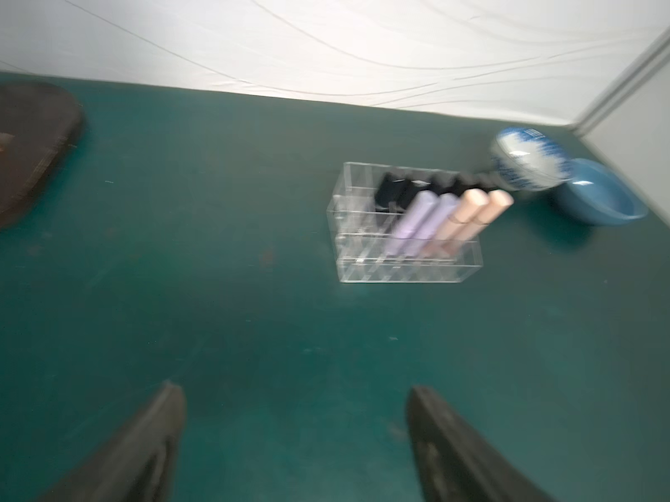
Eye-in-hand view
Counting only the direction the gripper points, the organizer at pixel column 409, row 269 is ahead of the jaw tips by 8.4 inches.
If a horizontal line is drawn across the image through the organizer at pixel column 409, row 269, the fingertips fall below it.
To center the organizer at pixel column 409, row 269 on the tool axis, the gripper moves 5.2 inches right and 3.3 inches down.
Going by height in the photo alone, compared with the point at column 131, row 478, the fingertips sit higher.
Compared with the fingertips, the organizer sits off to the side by 5.2 inches right.
